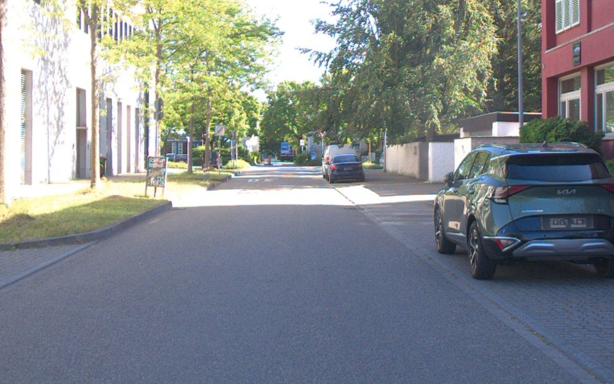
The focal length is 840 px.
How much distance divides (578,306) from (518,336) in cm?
158

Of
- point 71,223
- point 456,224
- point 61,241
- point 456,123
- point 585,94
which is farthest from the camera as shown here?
point 456,123

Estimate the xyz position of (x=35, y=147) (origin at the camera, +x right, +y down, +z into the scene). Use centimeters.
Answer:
(-1082, -170, 3351)

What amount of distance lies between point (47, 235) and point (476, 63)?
27704mm

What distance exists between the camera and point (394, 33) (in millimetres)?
39628

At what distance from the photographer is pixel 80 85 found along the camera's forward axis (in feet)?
133

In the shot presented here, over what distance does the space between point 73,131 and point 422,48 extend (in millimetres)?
18702

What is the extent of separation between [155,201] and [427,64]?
19.5 metres

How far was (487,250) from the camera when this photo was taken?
33.4ft

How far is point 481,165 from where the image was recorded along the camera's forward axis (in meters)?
11.2

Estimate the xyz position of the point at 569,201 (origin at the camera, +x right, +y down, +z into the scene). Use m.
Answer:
(3.06, 0.11, 9.77)

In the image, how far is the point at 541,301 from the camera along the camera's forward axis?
8807mm

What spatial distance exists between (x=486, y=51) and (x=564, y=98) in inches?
448

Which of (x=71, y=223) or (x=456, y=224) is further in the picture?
(x=71, y=223)

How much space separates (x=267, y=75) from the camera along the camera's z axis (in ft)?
201

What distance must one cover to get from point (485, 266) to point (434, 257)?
7.83ft

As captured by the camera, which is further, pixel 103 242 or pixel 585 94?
pixel 585 94

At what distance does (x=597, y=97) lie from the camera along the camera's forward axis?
22.9m

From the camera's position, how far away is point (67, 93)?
126 ft

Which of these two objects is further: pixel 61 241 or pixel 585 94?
pixel 585 94

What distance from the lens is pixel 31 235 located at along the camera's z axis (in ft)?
48.2

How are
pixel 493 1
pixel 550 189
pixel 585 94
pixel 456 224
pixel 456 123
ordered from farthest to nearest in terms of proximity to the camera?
pixel 456 123
pixel 493 1
pixel 585 94
pixel 456 224
pixel 550 189

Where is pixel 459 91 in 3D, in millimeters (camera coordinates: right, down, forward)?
(7255, -4515, 39465)
